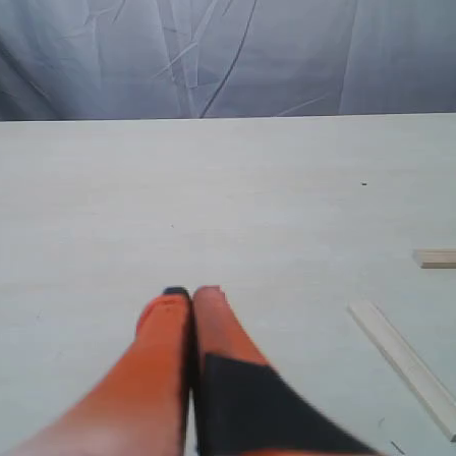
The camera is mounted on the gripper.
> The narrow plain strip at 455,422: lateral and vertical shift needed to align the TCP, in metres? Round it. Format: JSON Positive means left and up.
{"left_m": -0.16, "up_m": -0.16}
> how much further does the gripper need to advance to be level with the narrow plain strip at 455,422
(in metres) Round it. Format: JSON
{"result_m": 0.13}
